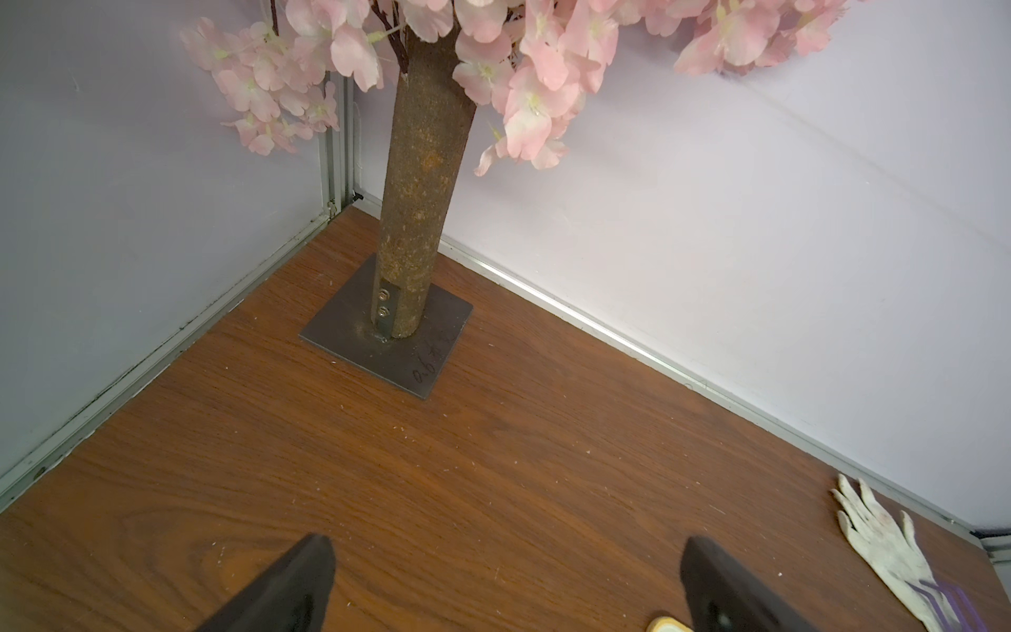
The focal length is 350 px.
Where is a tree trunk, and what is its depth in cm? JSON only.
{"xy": [433, 110], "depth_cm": 21.7}
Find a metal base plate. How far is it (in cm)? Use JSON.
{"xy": [405, 361], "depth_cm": 38.5}
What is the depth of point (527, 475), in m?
0.363
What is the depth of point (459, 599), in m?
0.286
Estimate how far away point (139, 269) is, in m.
0.308
